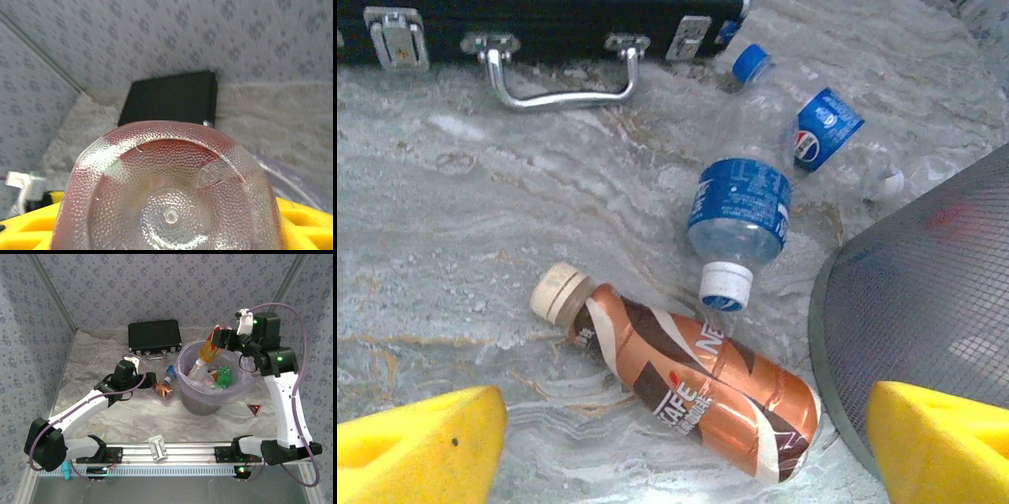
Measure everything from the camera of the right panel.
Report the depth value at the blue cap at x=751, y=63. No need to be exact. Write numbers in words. three hundred thirty-eight millimetres
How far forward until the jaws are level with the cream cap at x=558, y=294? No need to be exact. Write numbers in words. one hundred seventeen millimetres
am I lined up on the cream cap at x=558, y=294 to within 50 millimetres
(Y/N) N
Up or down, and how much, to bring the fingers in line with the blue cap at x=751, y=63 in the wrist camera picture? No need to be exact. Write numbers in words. up: sixty-seven millimetres
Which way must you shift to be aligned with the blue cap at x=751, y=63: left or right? right
